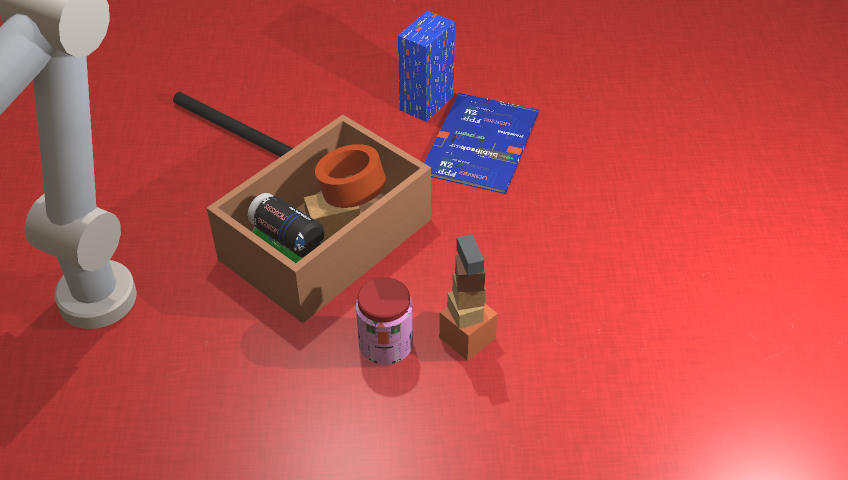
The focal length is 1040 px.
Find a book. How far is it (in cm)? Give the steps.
Pixel: (481, 142)
Edge pixels: (442, 126), (520, 157)
Apparent size = sqrt((520 - 442)**2 + (157 - 126)**2) = 84 px
Actual size ~ 16.0 cm
Distance = focal length * actual size / apparent size = 1040 * 16.0 / 84 = 198.1 cm
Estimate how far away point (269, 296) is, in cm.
163.2
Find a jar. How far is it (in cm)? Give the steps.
Pixel: (285, 224)
Edge pixels: (275, 240), (296, 208)
Apparent size = sqrt((296 - 275)**2 + (240 - 208)**2) = 38 px
Actual size ~ 6.0 cm
Distance = focal length * actual size / apparent size = 1040 * 6.0 / 38 = 164.2 cm
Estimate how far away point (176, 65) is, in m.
2.048
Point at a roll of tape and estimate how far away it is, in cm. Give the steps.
Pixel: (354, 185)
Edge pixels: (320, 186), (381, 165)
Apparent size = sqrt((381 - 320)**2 + (186 - 165)**2) = 65 px
Actual size ~ 10.2 cm
Distance = focal length * actual size / apparent size = 1040 * 10.2 / 65 = 163.2 cm
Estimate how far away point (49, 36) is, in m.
1.292
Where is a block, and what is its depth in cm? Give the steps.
Pixel: (470, 254)
Edge pixels: (462, 236), (477, 272)
Apparent size = sqrt((477 - 462)**2 + (272 - 236)**2) = 39 px
Actual size ~ 5.7 cm
Distance = focal length * actual size / apparent size = 1040 * 5.7 / 39 = 152.0 cm
